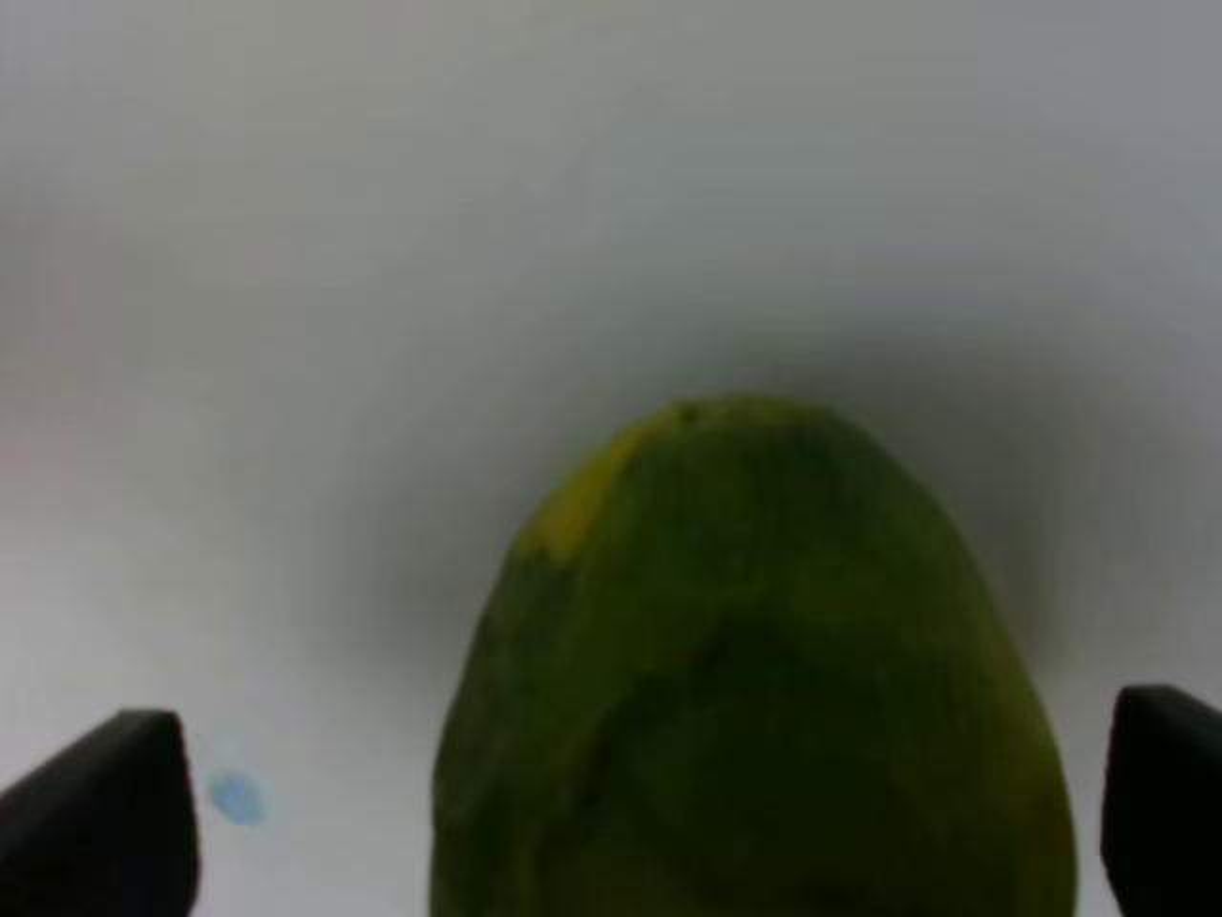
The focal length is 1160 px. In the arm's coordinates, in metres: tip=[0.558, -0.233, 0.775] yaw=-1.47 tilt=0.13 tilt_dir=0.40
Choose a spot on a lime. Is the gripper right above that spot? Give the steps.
Lime: at (745, 667)
Going straight down, the gripper lands at: (639, 751)
Error right in the image: about 0.009 m
Error up in the image: about 0.016 m
Image right, in the arm's axes = (cos(yaw), sin(yaw)) = (cos(-1.47), sin(-1.47)) = (0.101, -0.995)
Image up, in the arm's axes = (-sin(yaw), cos(yaw)) = (0.995, 0.101)
Move = error right * image right + error up * image up = 0.009 * (0.101, -0.995) + 0.016 * (0.995, 0.101) = (0.017, -0.007) m
New position = tip + move = (0.558, -0.233) + (0.017, -0.007) = (0.575, -0.240) m
Length of the move = sqrt(0.017^2 + (-0.007)^2) = 0.018 m
Lined up (within 0.02 m)? 0.018 < 0.02, so yes
